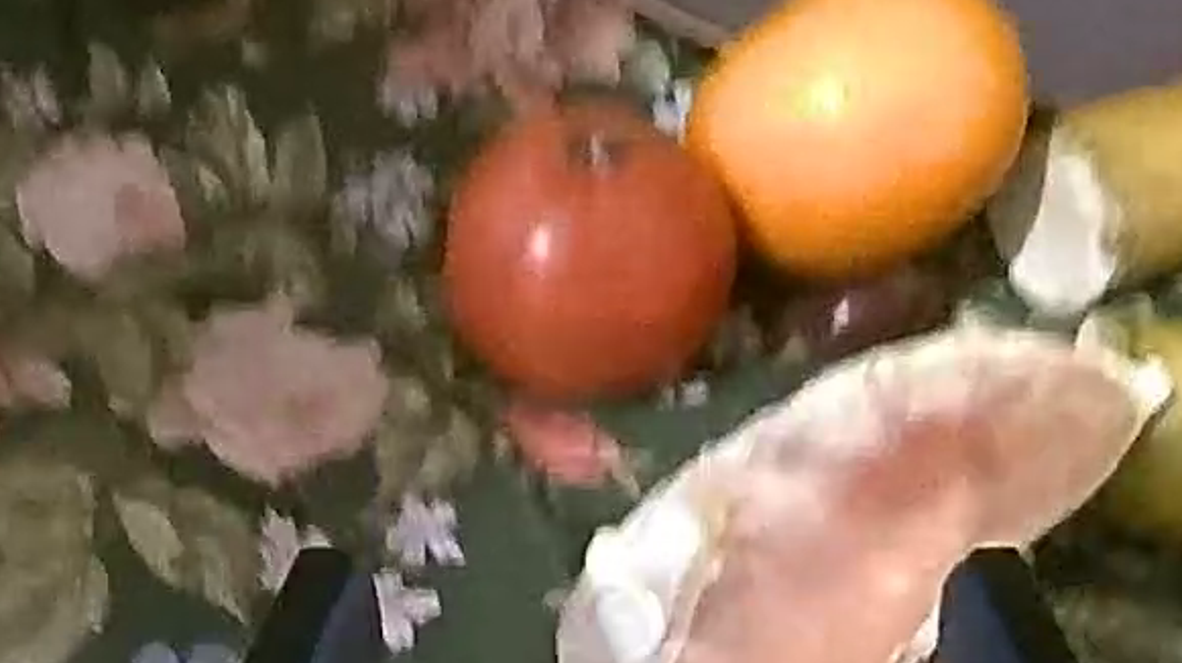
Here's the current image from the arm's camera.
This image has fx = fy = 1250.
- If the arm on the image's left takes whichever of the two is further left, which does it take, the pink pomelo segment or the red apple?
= the red apple
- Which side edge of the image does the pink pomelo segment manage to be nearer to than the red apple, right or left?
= right
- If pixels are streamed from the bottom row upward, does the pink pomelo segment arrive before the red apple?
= yes
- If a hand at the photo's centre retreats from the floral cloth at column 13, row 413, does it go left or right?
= right
